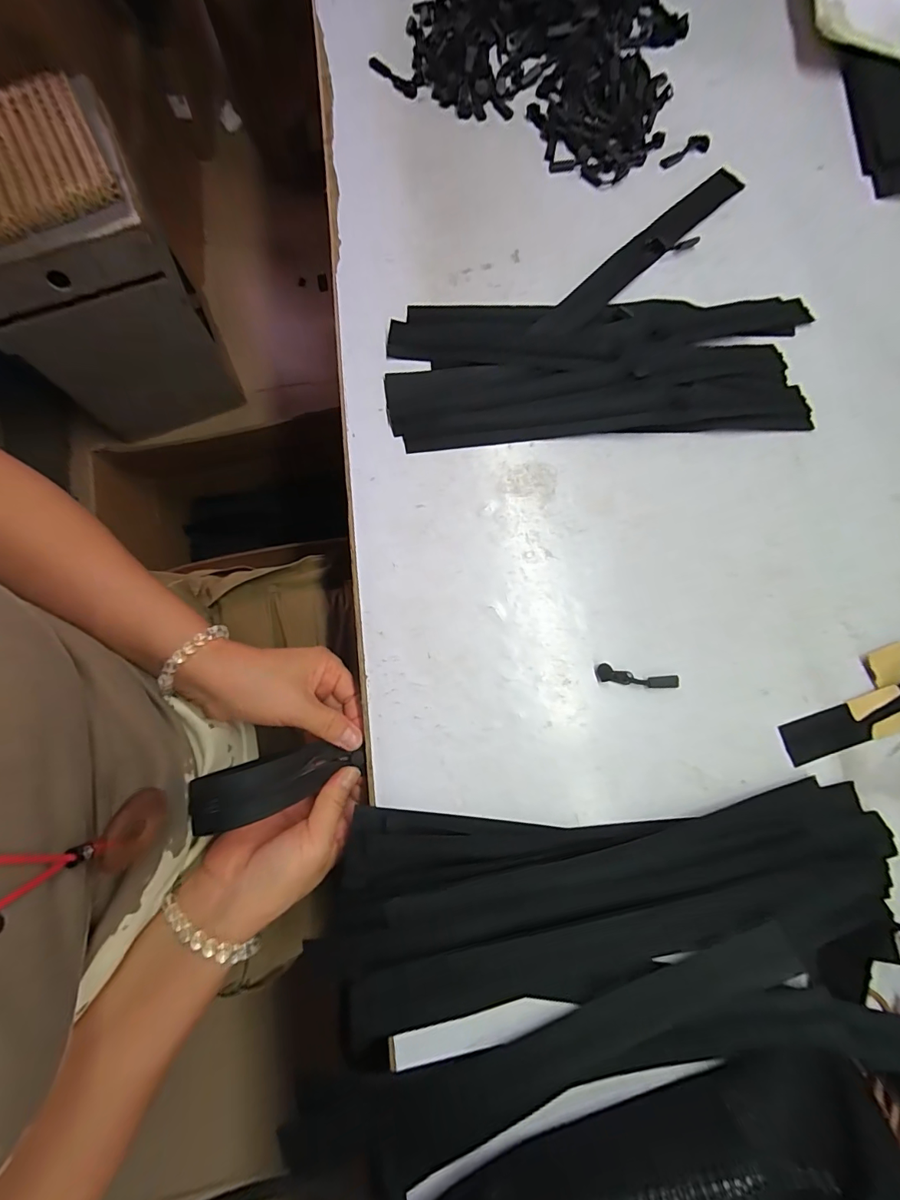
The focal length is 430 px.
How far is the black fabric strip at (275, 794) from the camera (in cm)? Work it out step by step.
Endpoints: (189, 813), (364, 756)
True size ~ 12.4 cm
Apparent size = sqrt((364 - 189)**2 + (813 - 756)**2) = 184 px
Distance from the camera = focal length * true size / apparent size = 430 * 12.4 / 184 = 29.0 cm
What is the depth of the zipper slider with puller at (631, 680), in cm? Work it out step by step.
Endpoints: (594, 672), (679, 683)
True size ~ 6.5 cm
Apparent size = sqrt((679 - 594)**2 + (683 - 672)**2) = 86 px
Distance from the camera = focal length * true size / apparent size = 430 * 6.5 / 86 = 32.5 cm
